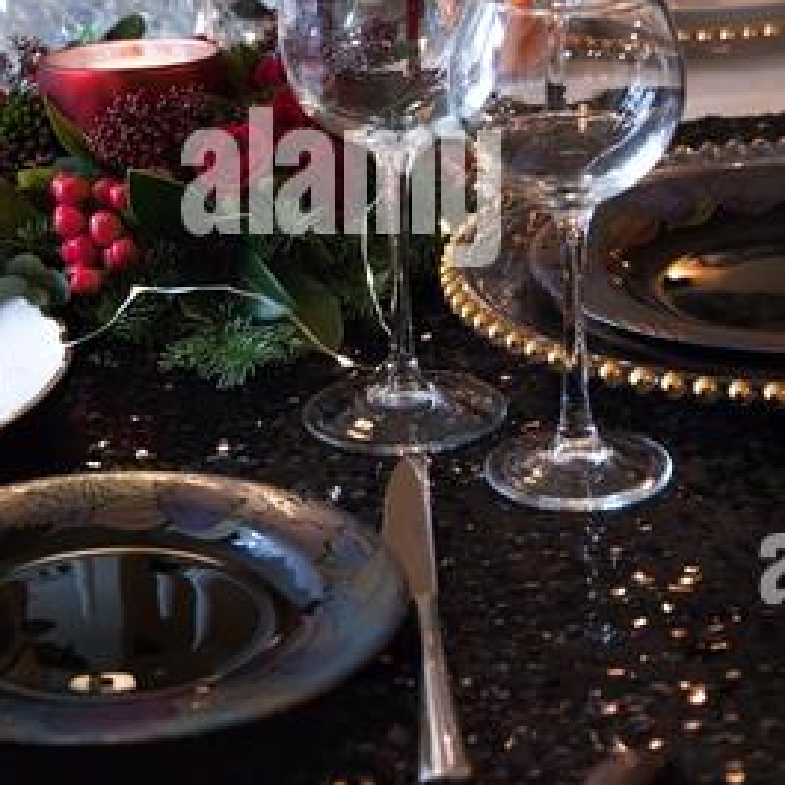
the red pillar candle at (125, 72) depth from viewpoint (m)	1.41
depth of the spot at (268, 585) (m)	1.10
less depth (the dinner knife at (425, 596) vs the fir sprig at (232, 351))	dinner knife
